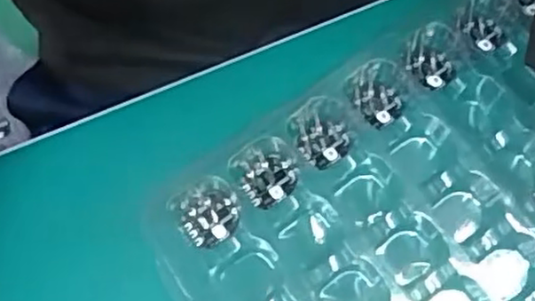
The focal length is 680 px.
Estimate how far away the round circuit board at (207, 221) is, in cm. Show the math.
Opposite edges: (177, 216), (239, 216)
True span ≈ 2.8 cm
Span in pixels = 239 - 177 = 62 px
Depth = focal length × true span / span in pixels = 680 × 2.8 / 62 = 30.7 cm
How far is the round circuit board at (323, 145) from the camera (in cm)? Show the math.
Opposite edges: (319, 114), (319, 169)
True span ≈ 2.6 cm
Span in pixels = 169 - 114 = 55 px
Depth = focal length × true span / span in pixels = 680 × 2.6 / 55 = 32.1 cm
